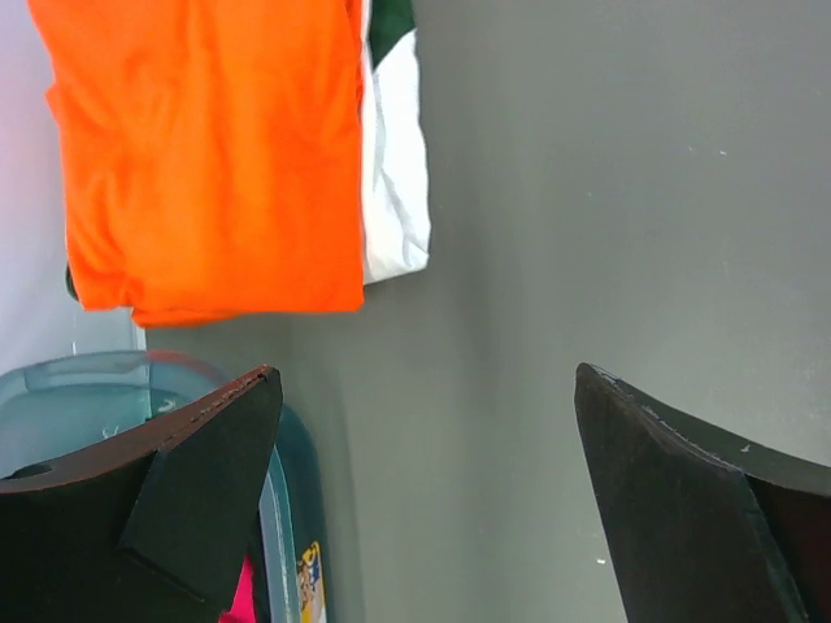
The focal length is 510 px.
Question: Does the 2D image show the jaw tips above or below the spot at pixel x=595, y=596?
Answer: Above

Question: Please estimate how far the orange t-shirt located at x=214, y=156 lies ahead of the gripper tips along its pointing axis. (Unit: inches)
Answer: 6.6

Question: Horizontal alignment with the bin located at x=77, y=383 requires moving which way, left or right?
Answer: left

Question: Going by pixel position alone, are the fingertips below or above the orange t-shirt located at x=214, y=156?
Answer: Below

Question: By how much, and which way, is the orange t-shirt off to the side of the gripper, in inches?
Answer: left by 4.7

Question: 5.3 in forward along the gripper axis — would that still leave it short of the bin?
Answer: No

